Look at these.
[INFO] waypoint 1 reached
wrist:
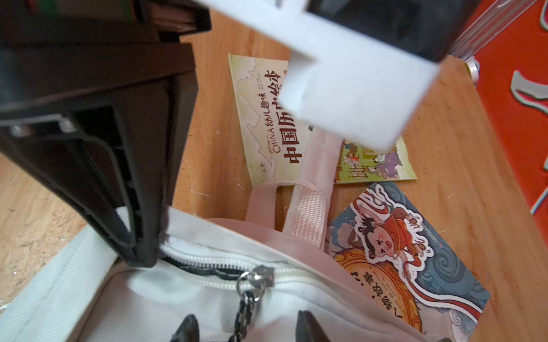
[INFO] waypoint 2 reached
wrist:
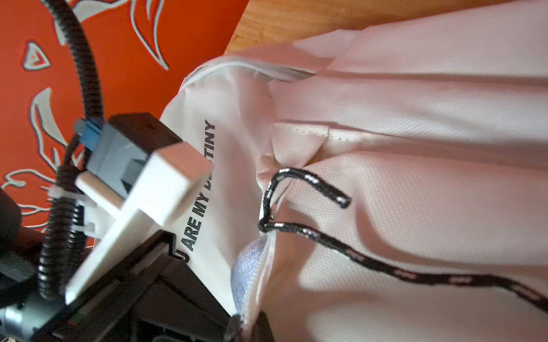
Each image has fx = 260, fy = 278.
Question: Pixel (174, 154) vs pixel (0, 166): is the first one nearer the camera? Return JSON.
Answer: {"result": true}

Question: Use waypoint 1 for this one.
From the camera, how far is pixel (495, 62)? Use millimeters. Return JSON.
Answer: {"result_mm": 562}

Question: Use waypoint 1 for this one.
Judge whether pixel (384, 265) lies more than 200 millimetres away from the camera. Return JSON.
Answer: {"result": true}

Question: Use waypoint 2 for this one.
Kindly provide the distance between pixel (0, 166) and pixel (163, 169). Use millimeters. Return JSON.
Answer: {"result_mm": 551}

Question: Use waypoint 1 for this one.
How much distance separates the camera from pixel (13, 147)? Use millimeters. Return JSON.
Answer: {"result_mm": 79}

